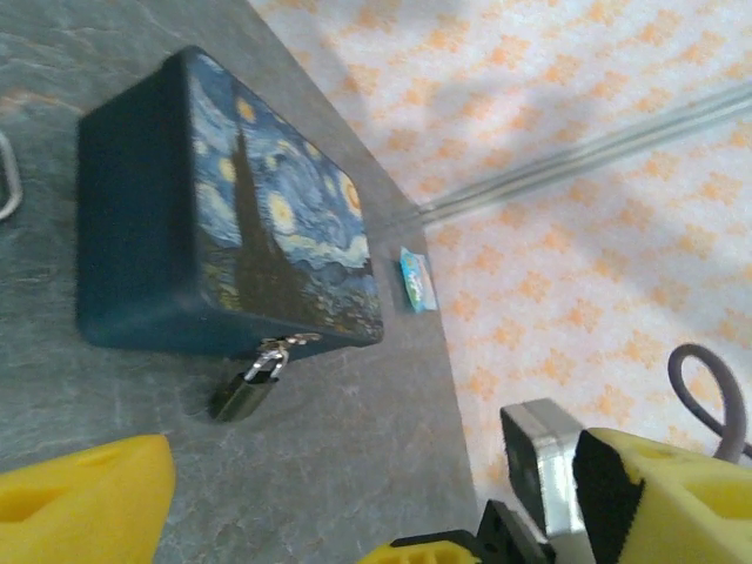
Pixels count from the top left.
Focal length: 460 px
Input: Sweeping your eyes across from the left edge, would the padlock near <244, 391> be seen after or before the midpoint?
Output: Before.
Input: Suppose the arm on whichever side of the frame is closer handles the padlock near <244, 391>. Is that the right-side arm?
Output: No.
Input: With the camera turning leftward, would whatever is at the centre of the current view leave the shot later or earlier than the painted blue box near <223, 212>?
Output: Earlier.
